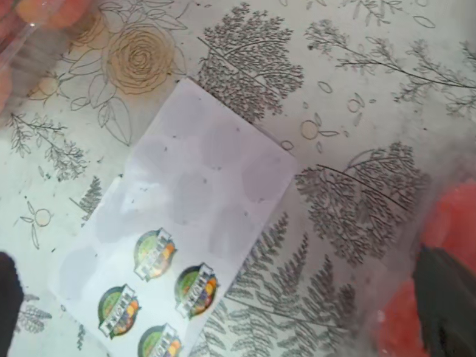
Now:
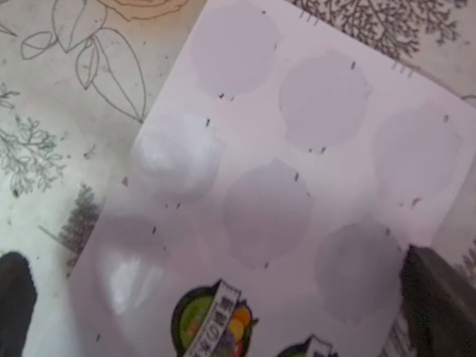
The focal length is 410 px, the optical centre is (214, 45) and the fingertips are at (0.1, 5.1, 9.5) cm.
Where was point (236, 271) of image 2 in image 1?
[170, 224]
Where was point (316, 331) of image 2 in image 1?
[205, 261]
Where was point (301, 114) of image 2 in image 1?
[211, 150]
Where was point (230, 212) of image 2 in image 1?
[171, 195]
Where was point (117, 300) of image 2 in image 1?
[107, 236]
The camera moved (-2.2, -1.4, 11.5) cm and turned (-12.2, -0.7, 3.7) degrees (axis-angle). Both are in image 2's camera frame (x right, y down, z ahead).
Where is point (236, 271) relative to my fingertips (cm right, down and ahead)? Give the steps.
Match in image 1: (170, 224)
Lens distortion: small
With the camera's turn undone = (170, 224) rotated by (12.2, 0.7, -3.7) degrees = (186, 130)
Shift in y = 130 - 271 = -141 px
Pixels from centre = 130 - 45 = 85 px
Depth = (focal length × move down - pixels from centre × move ahead) / shift = (410 × (-1.4) - 85 × 11.5) / (-141) = (-574 - 977.5) / (-141) = -1551.5 / (-141) = 11.0 cm
Right of the camera ≈ 0.6 cm
Down from the camera ≈ 5.7 cm
From the fingertips = (right, down, depth) - fingertips = (0.6, 5.7, 11.0) - (0.1, 5.1, 9.5) = (0.5, 0.6, 1.5) cm
If I closed now, would that point be between the fingertips? maybe
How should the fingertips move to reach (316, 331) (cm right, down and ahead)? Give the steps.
Match in image 1: (205, 261)
Lens distortion: small
With the camera's turn undone = (205, 261) rotated by (12.2, 0.7, -3.7) degrees = (221, 159)
Shift in y = 159 - 331 = -172 px
Pixels from centre = 159 - 45 = 114 px
Depth = (focal length × move down - pixels from centre × move ahead) / shift = (410 × (-1.4) - 114 × 11.5) / (-172) = (-574 - 1311) / (-172) = -1885 / (-172) = 11.0 cm
Right of the camera ≈ 2.7 cm
Down from the camera ≈ 7.2 cm
From the fingertips = (right, down, depth) - fingertips = (2.7, 7.2, 11.0) - (0.1, 5.1, 9.5) = (2.6, 2.1, 1.5) cm
If I closed now, would that point be between the fingertips? no
